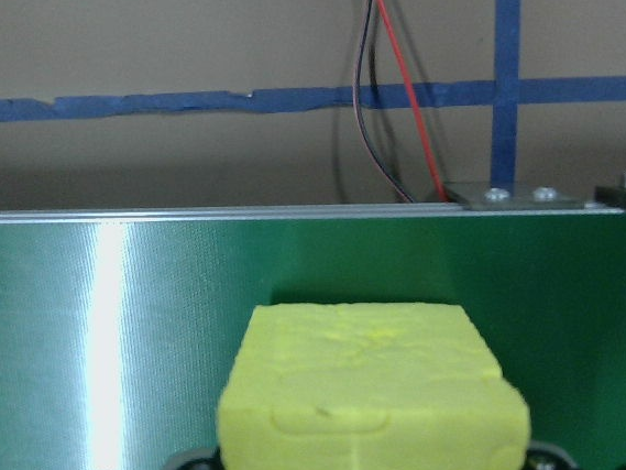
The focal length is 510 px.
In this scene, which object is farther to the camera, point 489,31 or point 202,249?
point 489,31

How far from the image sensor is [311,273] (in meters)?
0.157

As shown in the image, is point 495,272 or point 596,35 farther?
point 596,35

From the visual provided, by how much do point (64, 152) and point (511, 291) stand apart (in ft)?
0.645

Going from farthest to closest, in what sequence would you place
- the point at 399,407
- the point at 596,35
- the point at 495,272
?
the point at 596,35 > the point at 495,272 > the point at 399,407

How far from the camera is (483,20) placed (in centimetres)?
20.4

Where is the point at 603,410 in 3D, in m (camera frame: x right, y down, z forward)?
(0.091, 0.055, 0.158)

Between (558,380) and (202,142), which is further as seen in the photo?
(202,142)

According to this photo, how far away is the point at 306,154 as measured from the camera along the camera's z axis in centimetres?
22.1

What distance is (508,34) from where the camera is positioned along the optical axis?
204mm

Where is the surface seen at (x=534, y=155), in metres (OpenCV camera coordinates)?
(0.093, -0.033, 0.212)

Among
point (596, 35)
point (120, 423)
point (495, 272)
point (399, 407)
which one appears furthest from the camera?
point (596, 35)

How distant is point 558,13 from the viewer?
201mm

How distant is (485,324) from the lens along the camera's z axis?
0.156 metres

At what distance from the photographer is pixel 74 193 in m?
0.234

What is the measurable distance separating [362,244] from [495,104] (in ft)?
0.330

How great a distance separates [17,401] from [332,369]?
0.120 meters

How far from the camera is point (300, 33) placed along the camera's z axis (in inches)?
8.34

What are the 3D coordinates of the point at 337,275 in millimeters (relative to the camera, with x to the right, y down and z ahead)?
(7, 13, 157)

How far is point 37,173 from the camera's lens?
234 mm

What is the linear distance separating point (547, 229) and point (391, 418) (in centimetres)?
7.6

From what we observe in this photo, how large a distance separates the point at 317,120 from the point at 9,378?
0.491ft

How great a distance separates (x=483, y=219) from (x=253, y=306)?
7.5cm
